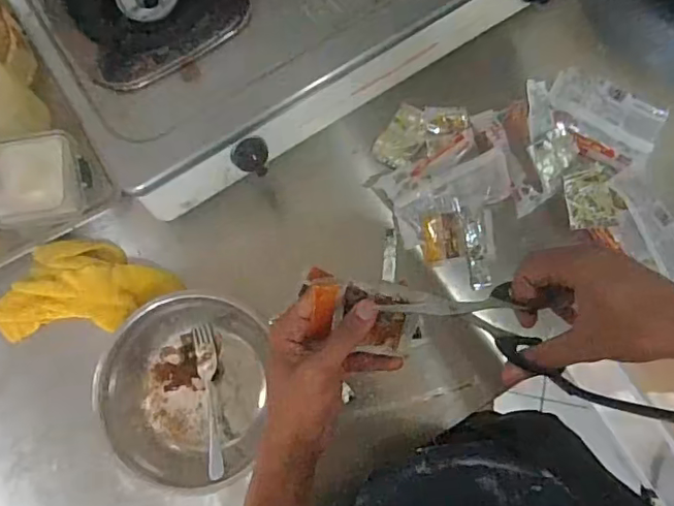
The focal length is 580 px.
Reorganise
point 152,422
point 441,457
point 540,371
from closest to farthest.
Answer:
point 540,371
point 441,457
point 152,422

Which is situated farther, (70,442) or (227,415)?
(70,442)

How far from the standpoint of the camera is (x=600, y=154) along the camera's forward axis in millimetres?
727

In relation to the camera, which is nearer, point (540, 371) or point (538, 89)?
point (540, 371)

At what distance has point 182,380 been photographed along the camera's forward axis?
27.03 inches

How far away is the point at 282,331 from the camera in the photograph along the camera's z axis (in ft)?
1.470

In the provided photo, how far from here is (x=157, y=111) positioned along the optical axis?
0.655 m

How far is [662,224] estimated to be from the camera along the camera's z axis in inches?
27.55

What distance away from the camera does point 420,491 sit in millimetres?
501

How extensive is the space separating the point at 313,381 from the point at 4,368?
501 mm

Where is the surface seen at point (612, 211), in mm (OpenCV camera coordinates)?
(336, -51, 695)

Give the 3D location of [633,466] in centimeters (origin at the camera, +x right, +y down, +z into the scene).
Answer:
(66.9, 48.1, 128.0)

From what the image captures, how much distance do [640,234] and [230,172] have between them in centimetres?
49.8

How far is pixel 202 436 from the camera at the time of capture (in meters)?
0.670

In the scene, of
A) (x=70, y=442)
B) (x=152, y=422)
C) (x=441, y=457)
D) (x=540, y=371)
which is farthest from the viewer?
(x=70, y=442)

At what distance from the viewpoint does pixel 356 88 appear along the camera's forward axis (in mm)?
722

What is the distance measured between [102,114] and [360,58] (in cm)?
30.1

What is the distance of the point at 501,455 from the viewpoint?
56.0 centimetres

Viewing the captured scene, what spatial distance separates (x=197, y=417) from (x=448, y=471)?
307mm

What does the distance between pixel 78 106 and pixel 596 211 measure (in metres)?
0.615

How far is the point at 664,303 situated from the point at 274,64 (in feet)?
1.609

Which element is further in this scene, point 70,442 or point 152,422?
point 70,442

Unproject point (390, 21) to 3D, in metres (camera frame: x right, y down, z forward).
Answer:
(0.063, -0.271, 0.678)
